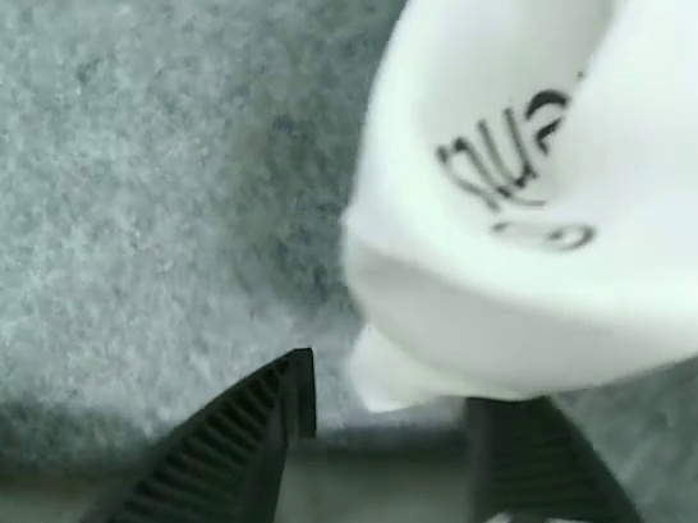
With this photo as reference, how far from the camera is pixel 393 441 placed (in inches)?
5.72

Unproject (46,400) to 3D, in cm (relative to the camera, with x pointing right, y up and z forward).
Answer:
(-8.2, -3.8, 15.6)

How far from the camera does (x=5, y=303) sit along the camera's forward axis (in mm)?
152

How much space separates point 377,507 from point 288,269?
6.2 cm

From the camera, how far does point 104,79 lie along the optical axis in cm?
13.8

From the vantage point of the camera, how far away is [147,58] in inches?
5.34

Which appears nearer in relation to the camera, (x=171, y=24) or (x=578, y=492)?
(x=578, y=492)

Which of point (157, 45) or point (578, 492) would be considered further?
point (157, 45)

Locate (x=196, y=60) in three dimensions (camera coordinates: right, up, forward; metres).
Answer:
(-0.035, 0.047, 0.134)

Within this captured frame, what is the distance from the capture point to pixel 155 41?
135 mm

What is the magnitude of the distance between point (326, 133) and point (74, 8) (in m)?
0.066

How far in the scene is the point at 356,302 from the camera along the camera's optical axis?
0.462 ft

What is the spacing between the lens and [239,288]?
14.4 cm

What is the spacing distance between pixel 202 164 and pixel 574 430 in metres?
0.099

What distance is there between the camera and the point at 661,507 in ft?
0.464

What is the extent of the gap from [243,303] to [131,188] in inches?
1.55

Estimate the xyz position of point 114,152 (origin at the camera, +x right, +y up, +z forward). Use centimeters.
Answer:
(-5.7, 2.6, 14.1)

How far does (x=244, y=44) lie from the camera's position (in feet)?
0.435

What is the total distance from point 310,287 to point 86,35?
79 millimetres

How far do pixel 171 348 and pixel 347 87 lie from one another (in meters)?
0.079

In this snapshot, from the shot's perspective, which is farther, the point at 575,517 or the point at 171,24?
the point at 171,24
